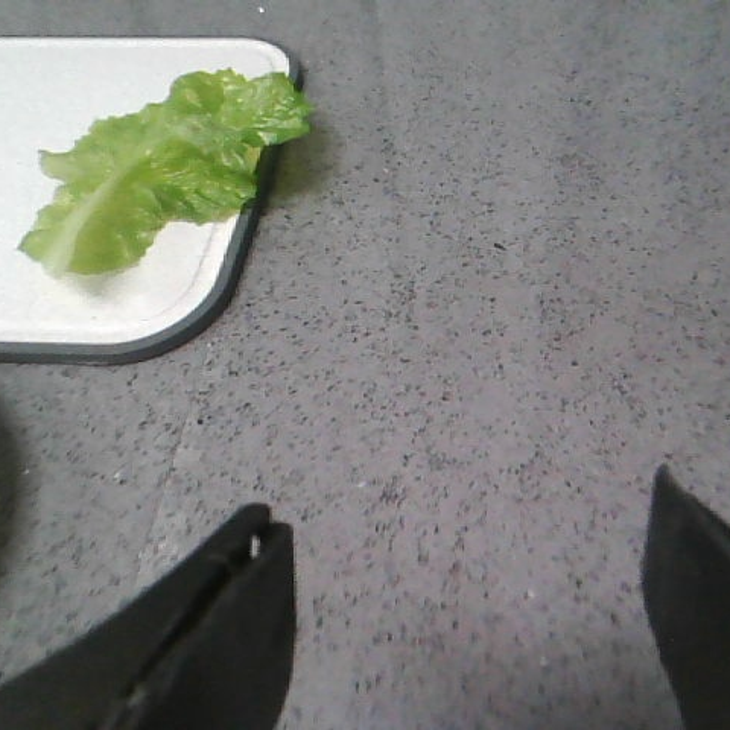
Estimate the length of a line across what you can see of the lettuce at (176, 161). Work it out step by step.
Real size ≈ 15.0 cm
Edge pixels: (20, 244), (304, 95)
Size in the image = √((304 - 20)² + (244 - 95)²) = 321 px
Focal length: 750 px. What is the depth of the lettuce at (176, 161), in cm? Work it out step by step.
Distance from the camera = focal length × real size / size in the image = 750 × 15.0 / 321 = 35.0 cm
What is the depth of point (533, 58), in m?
0.452
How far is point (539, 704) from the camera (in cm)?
23.1
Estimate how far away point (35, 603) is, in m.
0.254
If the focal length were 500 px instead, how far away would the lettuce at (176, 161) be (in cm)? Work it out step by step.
Distance from the camera = focal length × real size / size in the image = 500 × 15.0 / 321 = 23.4 cm
